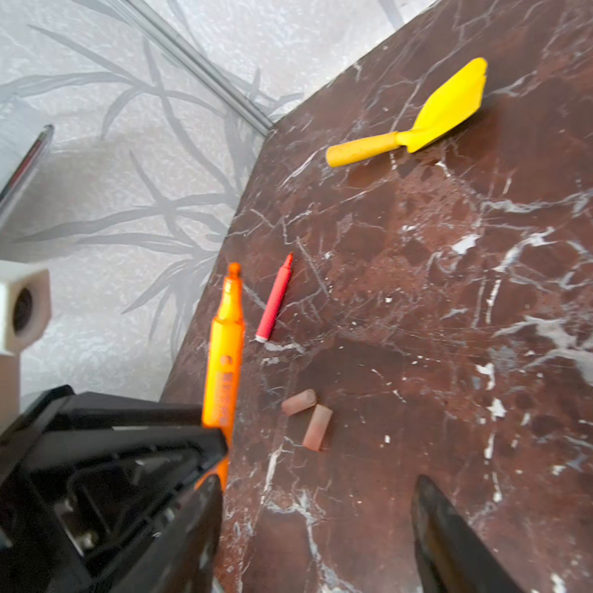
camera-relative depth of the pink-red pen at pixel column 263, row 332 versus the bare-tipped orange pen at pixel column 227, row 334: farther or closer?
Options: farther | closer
farther
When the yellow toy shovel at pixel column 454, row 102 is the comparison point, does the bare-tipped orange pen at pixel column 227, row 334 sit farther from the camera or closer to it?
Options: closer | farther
closer
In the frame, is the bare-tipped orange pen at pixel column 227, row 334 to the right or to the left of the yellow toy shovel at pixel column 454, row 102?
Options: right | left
left
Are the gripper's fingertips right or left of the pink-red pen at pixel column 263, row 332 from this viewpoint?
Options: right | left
right
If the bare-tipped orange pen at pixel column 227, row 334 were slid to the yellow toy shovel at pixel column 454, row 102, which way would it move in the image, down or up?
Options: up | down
up
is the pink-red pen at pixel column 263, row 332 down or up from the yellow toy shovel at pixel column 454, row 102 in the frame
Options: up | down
down
